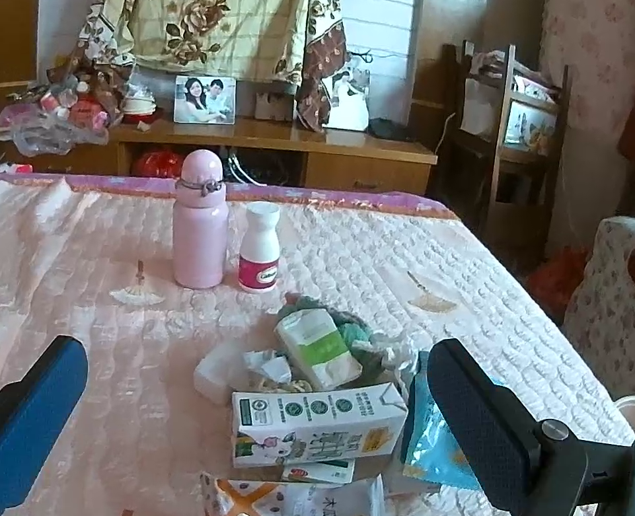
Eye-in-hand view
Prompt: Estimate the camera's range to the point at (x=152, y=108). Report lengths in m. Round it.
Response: The camera is 1.46 m from the point at (x=152, y=108).

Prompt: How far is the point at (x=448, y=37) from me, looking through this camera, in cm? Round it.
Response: The camera is 166 cm from the point at (x=448, y=37).

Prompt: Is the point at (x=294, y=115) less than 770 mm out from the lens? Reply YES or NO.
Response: NO

